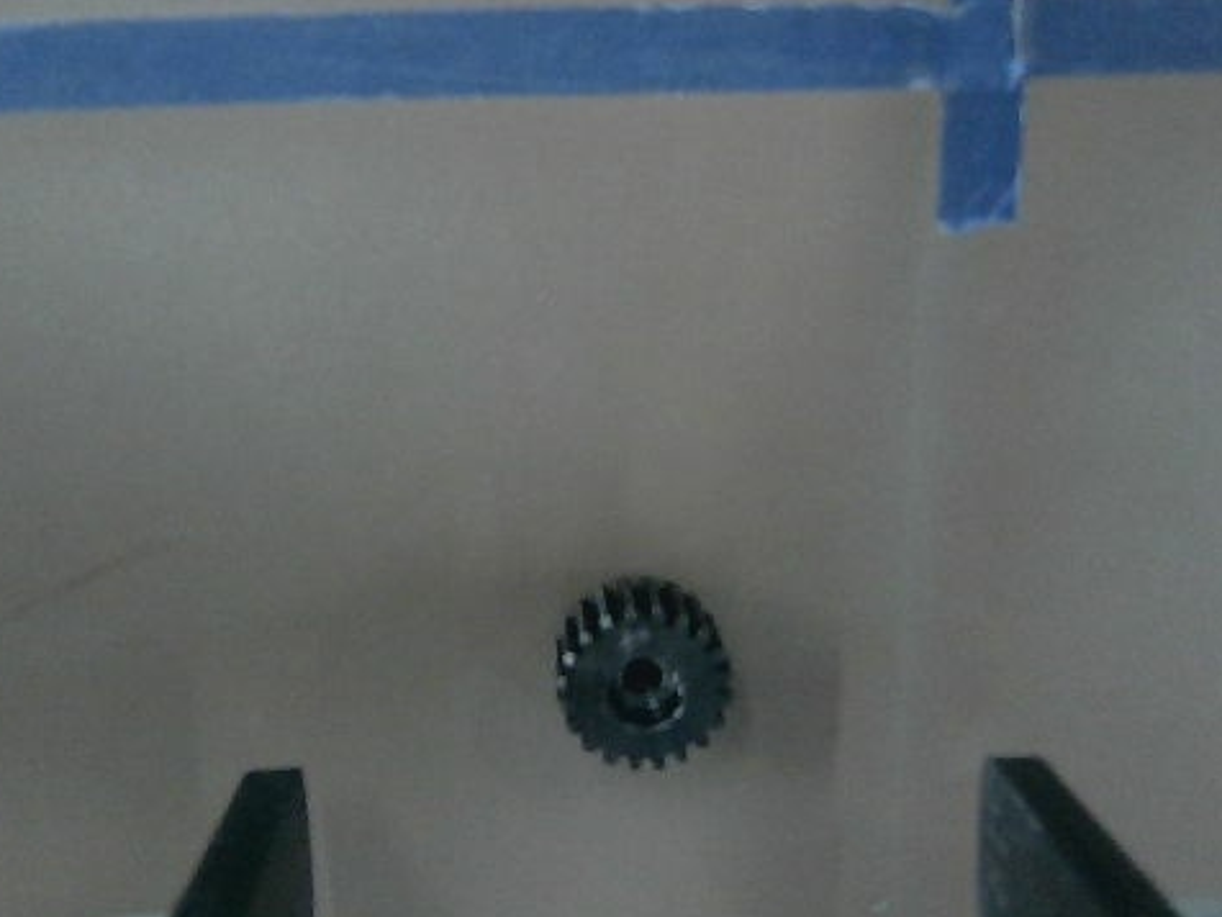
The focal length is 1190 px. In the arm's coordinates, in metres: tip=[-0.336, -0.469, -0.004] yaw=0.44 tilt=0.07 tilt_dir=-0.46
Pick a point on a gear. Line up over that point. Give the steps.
Gear: at (643, 663)
Going straight down, the gripper lands at: (635, 794)
Error right in the image ≈ 0.000 m
Error up in the image ≈ 0.022 m
Image right, in the arm's axes = (cos(yaw), sin(yaw)) = (cos(0.44), sin(0.44)) = (0.905, 0.426)
Image up, in the arm's axes = (-sin(yaw), cos(yaw)) = (-0.426, 0.905)
Move = error right × image right + error up × image up = 0.000 × (0.905, 0.426) + 0.022 × (-0.426, 0.905) = (-0.009, 0.020) m
New position = tip + move = (-0.336, -0.469) + (-0.009, 0.020) = (-0.345, -0.449) m
Length of the move = √((-0.009)² + 0.020²) = 0.022 m
Lined up already (within 0.02 m)? 0.022 ≥ 0.02, so no
